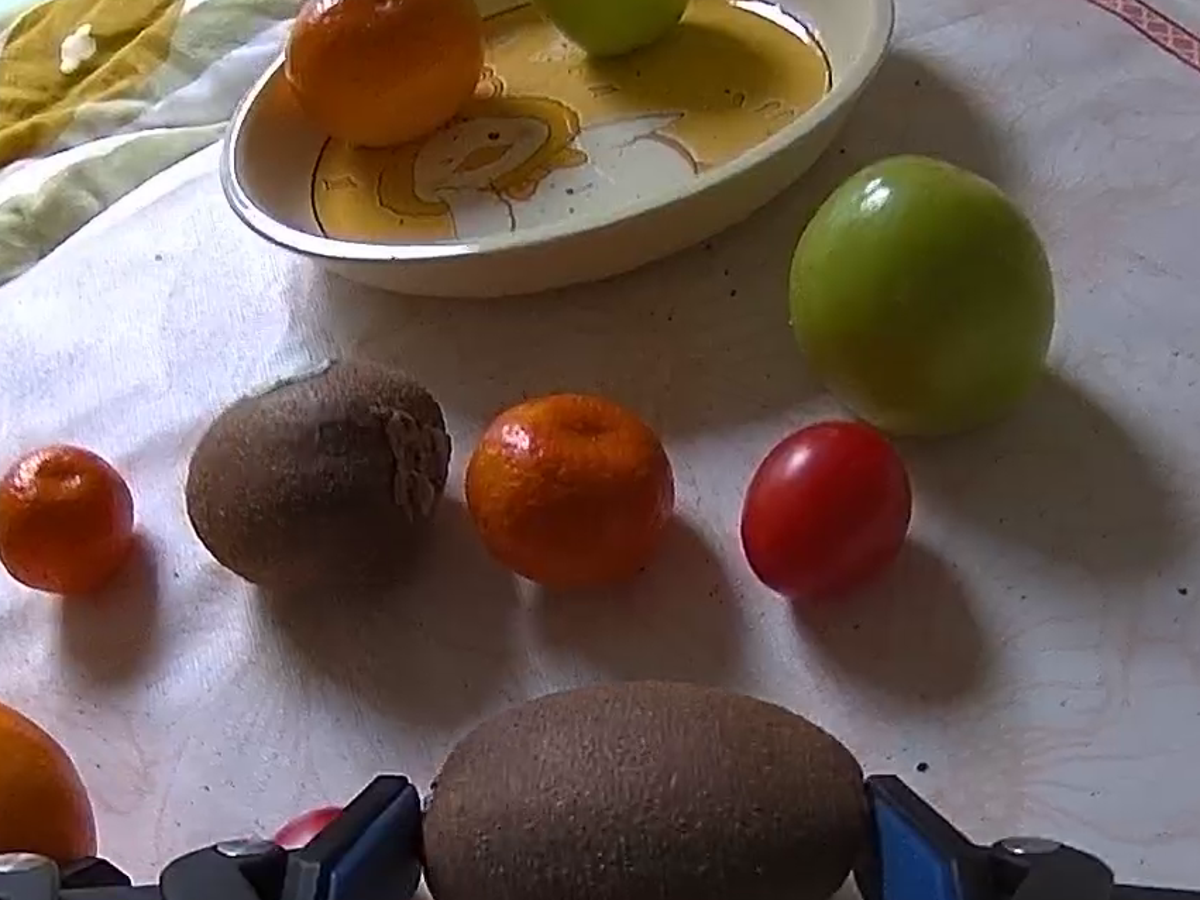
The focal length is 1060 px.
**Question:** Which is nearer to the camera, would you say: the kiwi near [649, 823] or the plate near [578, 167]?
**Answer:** kiwi

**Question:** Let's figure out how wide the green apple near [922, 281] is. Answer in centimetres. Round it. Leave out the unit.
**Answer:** 5

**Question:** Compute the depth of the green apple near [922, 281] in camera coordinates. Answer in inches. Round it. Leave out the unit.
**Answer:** 7

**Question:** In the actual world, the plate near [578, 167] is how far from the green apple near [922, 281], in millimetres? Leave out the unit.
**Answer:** 135

